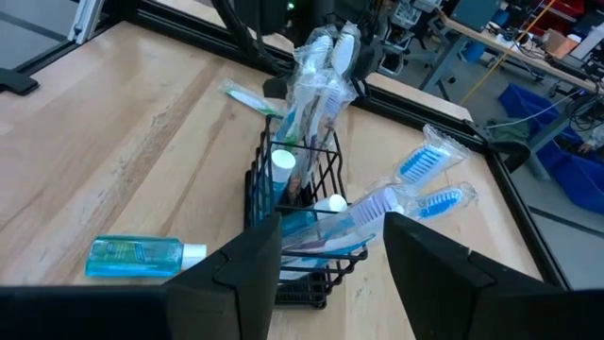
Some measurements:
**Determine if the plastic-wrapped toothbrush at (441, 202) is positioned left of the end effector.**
no

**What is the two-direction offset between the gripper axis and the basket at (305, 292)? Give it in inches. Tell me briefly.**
It's 0.3 inches to the left and 5.8 inches down.

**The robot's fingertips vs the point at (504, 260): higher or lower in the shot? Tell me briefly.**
In the shot, the robot's fingertips appear higher than the point at (504, 260).

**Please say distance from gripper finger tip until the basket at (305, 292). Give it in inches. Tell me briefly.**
The basket at (305, 292) lies roughly 7.7 inches from the fingertips.

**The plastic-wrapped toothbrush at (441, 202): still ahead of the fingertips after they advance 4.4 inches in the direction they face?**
no

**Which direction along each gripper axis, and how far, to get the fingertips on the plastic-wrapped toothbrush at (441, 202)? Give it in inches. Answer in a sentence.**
Move the gripper 3.0 inches to the right, 1.2 inches down and 3.1 inches forward.

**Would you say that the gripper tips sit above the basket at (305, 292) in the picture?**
Yes.

